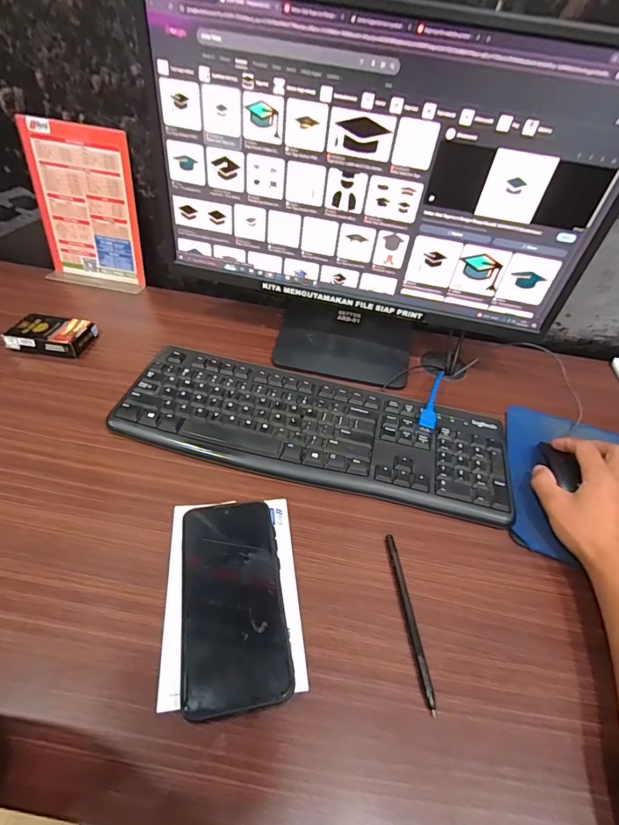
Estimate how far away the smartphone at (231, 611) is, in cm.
33.9
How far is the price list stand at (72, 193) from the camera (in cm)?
60.4
